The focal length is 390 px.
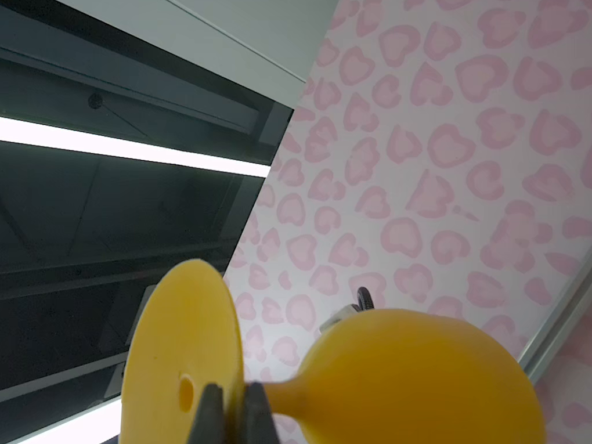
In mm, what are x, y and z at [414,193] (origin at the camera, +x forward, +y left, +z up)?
(748, -205, 51)

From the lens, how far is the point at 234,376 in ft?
0.310

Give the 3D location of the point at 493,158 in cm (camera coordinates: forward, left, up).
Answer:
(69.2, -31.0, 10.1)

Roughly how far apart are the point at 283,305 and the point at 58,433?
0.478 metres

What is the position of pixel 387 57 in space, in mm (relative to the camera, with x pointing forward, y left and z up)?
(760, -169, 296)

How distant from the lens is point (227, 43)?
205.5 centimetres

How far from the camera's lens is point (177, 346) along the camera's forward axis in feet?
0.415

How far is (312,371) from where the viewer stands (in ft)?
0.482

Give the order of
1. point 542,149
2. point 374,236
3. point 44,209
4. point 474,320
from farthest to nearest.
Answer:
1. point 44,209
2. point 374,236
3. point 474,320
4. point 542,149

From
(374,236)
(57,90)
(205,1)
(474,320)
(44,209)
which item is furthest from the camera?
(44,209)

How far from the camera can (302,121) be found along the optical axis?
84.8 cm

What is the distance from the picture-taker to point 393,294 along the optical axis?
0.770 metres

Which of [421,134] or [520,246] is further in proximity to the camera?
[421,134]

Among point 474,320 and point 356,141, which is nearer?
point 474,320

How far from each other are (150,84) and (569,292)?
2.331 meters

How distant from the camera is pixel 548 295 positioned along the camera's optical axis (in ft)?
2.189

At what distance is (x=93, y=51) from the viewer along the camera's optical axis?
6.300 ft

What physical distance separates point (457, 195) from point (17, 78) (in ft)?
7.467

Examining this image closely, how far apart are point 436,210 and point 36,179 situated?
248.9cm

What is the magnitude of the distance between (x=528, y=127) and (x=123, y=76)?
213.7 centimetres

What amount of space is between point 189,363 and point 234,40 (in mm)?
2225

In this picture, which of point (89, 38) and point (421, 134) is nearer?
point (421, 134)

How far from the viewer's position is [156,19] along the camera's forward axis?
5.410ft
